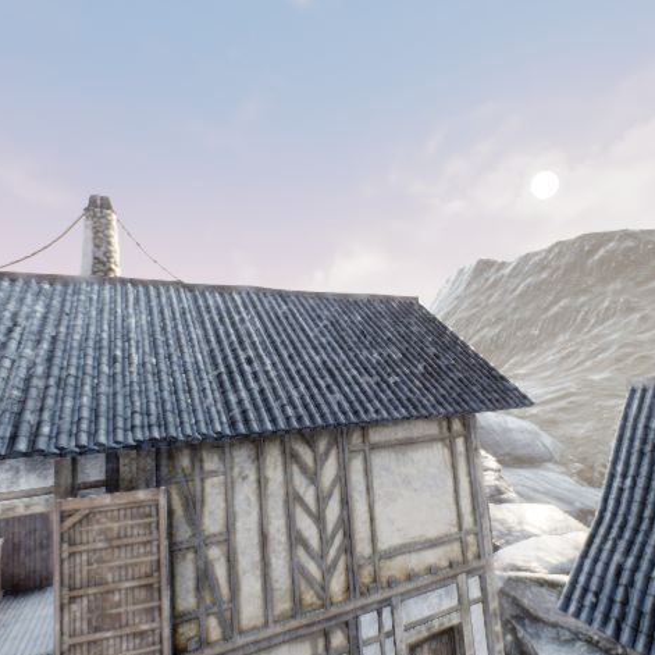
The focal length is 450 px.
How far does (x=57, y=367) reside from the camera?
254 inches

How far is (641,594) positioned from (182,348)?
718 cm

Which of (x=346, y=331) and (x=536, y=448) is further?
(x=536, y=448)

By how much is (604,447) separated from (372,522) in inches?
1449

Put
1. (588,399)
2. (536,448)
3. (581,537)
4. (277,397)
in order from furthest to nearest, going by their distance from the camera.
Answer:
(588,399) → (536,448) → (581,537) → (277,397)

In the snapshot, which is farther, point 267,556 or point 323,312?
point 323,312

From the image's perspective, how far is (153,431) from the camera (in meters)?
5.62

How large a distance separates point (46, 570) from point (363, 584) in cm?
710

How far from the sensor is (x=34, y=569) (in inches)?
377

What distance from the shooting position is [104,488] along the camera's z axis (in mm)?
5807

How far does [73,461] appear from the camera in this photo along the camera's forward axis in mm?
5721

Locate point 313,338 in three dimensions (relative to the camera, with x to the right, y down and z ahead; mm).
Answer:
(-239, 260, 8841)

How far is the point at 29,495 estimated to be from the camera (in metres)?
5.48

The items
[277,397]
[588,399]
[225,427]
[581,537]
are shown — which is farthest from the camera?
[588,399]

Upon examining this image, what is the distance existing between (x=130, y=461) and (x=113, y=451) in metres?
0.62

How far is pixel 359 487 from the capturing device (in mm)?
7128

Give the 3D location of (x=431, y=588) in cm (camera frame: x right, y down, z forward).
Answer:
(179, 448, 719)

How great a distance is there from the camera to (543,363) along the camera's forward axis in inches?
2876

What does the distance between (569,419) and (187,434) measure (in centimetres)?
4543

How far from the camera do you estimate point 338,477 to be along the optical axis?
22.9 feet

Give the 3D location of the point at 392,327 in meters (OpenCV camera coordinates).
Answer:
(1.53, 0.04, 10.09)

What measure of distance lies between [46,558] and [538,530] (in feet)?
51.9

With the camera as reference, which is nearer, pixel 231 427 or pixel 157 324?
pixel 231 427
